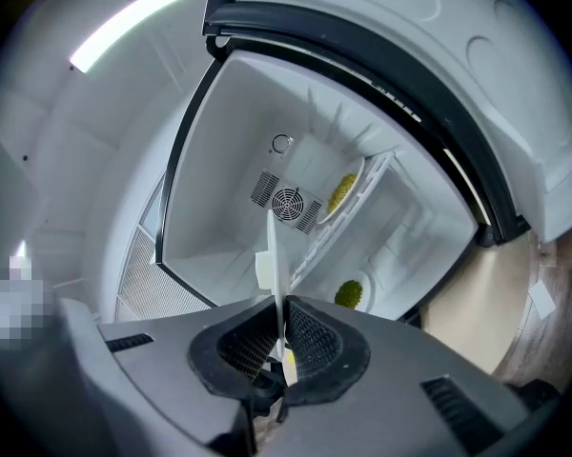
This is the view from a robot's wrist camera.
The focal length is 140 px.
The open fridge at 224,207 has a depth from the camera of 0.352 m.
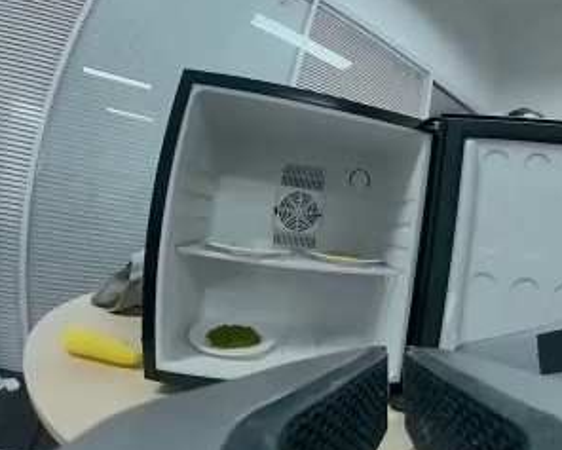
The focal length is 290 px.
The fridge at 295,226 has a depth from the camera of 0.620 m.
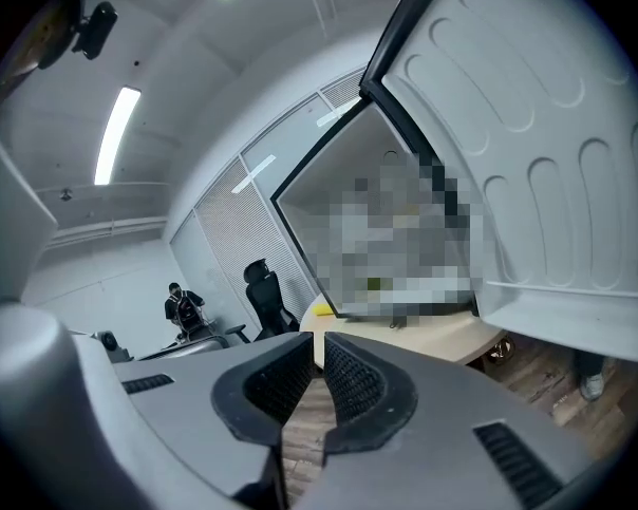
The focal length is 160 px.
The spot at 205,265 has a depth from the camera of 2.176 m.
